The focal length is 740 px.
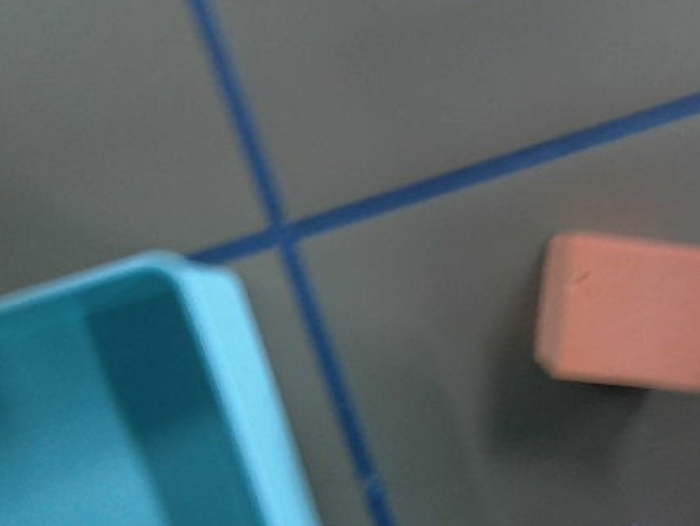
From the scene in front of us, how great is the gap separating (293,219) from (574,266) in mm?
142

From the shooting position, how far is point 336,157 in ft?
1.218

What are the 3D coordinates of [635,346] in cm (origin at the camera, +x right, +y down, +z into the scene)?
(12.0, 3.5, 30.4)

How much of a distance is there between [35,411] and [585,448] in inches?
11.08

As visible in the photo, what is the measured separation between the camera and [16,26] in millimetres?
384

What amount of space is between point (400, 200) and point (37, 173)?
0.600 ft

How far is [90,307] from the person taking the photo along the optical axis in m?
0.357

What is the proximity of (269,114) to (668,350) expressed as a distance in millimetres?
217

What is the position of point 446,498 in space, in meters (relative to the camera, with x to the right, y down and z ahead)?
(0.049, 0.121, 0.374)

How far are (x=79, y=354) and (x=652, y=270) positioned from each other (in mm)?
279

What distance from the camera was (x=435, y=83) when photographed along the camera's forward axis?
365mm

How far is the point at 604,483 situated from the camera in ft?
1.199

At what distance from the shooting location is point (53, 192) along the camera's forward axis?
0.386 metres

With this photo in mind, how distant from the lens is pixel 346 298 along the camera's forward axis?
14.71 inches

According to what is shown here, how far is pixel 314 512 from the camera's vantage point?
1.237ft

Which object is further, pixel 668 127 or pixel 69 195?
pixel 69 195

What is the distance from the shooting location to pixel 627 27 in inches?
13.97

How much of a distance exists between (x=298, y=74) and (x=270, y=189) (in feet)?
0.190

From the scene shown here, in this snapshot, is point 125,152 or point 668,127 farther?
point 125,152

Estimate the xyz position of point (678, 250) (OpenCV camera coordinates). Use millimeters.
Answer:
(137, -5, 302)
